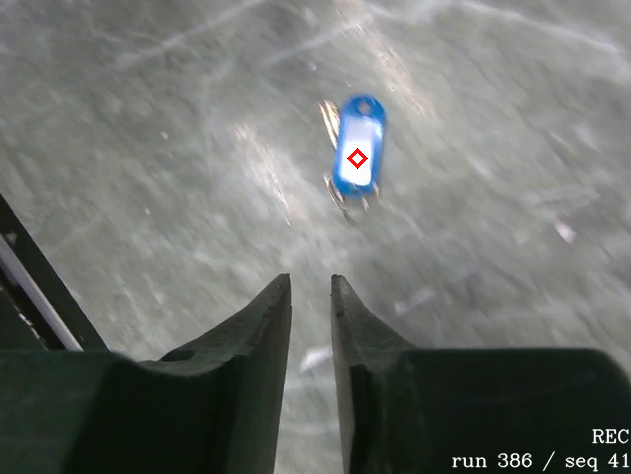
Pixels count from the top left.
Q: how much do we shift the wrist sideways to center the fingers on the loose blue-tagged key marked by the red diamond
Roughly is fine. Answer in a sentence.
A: The left/right displacement of the loose blue-tagged key marked by the red diamond relative to the tool tip is 2 centimeters to the right.
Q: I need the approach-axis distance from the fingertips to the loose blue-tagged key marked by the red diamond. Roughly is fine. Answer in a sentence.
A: Along where the gripper points, the separation between its tips and the loose blue-tagged key marked by the red diamond is 7 centimeters.
